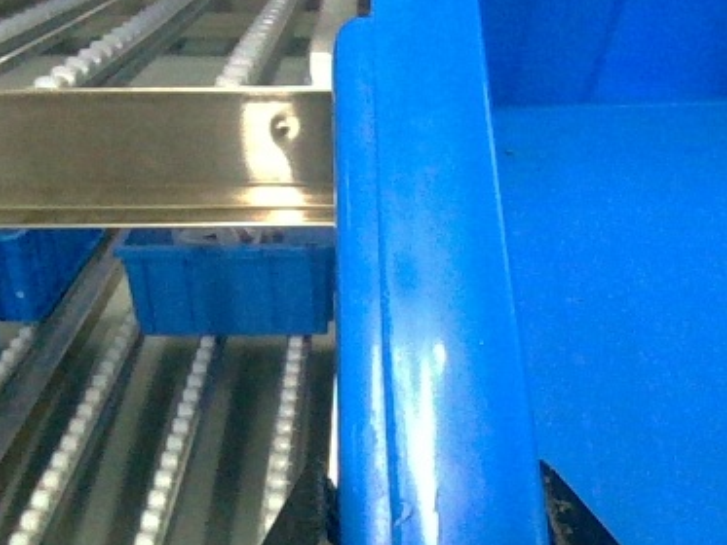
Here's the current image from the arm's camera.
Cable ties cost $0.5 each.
Input: Please report the distance between the lens and the surface at x=392, y=306.
Output: 4 in
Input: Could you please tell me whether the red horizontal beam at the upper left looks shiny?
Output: Yes, but it's silvery, not red.
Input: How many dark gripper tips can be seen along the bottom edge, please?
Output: Two tips.
Input: Note to self: check how much farther the smaller blue bin located at x=229, y=277 is from the camera than the surface at x=293, y=156.
Output: 25 in
Input: Estimate the real-world distance between the surface at x=616, y=125 and the smaller blue bin located at x=229, y=277.
Output: 36 in
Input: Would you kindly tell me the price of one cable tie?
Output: One cable tie costs $0.5.
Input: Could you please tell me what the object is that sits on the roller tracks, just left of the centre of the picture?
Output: It is a small blue plastic bin.
